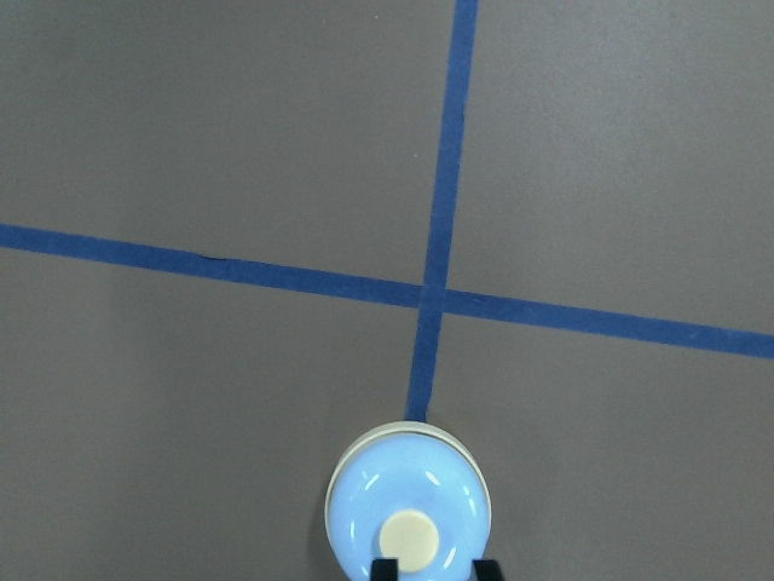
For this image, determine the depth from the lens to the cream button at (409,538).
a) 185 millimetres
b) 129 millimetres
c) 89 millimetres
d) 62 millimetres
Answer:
a) 185 millimetres
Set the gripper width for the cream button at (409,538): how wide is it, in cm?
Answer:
2.0 centimetres
